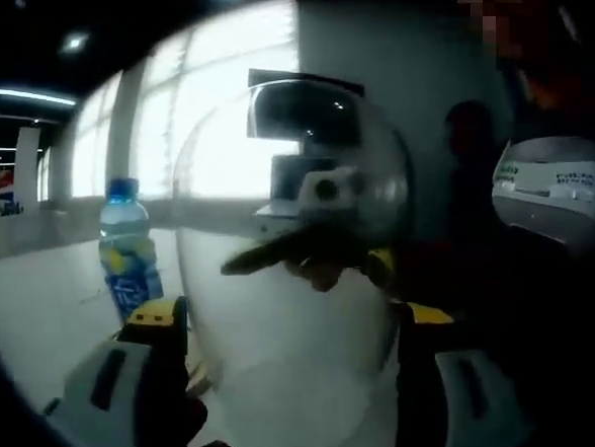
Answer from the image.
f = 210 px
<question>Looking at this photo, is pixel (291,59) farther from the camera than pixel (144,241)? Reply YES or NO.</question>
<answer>YES</answer>
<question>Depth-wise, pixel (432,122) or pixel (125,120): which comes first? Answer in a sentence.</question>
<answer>Of pixel (432,122) and pixel (125,120), the camera is closer to pixel (432,122).</answer>
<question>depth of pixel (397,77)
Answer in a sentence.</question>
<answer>In camera coordinates, pixel (397,77) has a depth of 1.009 m.</answer>
